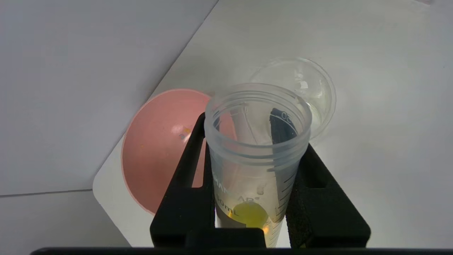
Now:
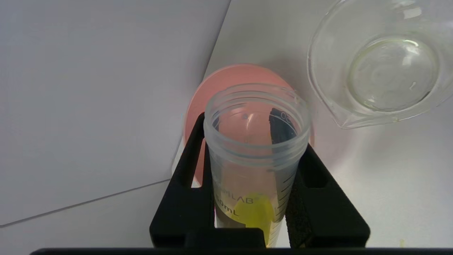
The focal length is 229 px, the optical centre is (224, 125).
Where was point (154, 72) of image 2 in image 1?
[107, 78]
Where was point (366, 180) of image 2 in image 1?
hidden
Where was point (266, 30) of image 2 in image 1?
[213, 71]
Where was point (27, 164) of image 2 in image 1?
out of view
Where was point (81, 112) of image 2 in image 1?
[20, 95]
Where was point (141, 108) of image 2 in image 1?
[83, 108]
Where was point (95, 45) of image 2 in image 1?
[60, 38]
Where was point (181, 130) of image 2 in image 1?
[116, 140]
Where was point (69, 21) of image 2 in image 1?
[43, 10]
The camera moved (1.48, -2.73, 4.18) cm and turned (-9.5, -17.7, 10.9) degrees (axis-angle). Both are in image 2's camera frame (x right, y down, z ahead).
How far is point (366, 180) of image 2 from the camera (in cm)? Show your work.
In image 1: hidden, so can't triangulate
Depth ≈ 22.8 cm
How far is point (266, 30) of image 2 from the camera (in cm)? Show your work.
In image 1: (213, 71)
Lens distortion: small
Without the rotation = (213, 71) rotated by (9.5, 17.7, -10.9) degrees = (271, 23)
Shift in y = 23 - 30 = -7 px, too small to triangulate
Depth ≈ 28.3 cm
